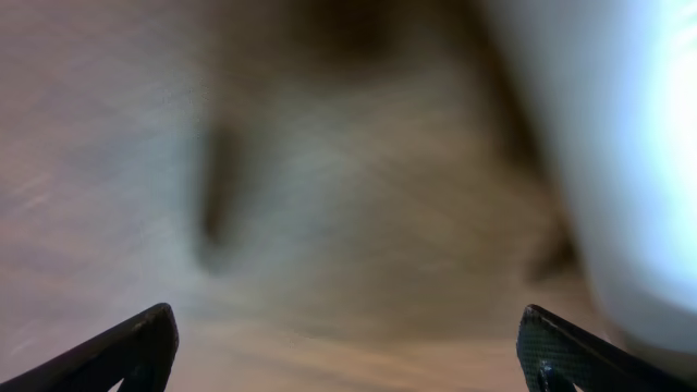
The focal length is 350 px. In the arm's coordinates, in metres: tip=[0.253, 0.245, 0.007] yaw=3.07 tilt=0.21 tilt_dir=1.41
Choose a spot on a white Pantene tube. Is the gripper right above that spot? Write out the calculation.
White Pantene tube: at (599, 53)
Spot straight below the gripper: (345, 281)
Gap right in the picture: about 0.048 m
Gap up in the picture: about 0.067 m
Picture right, in the arm's axes = (cos(yaw), sin(yaw)) = (cos(3.07), sin(3.07)) = (-0.997, 0.072)
Picture up, in the arm's axes = (-sin(yaw), cos(yaw)) = (-0.072, -0.997)
Move = gap right * picture right + gap up * picture up = 0.048 * (-0.997, 0.072) + 0.067 * (-0.072, -0.997) = (-0.053, -0.063) m
Target = tip + move = (0.253, 0.245) + (-0.053, -0.063) = (0.200, 0.182) m
Length of the move = sqrt((-0.053)^2 + (-0.063)^2) = 0.082 m
Lined up (within 0.02 m)? 0.082 >= 0.02, so no
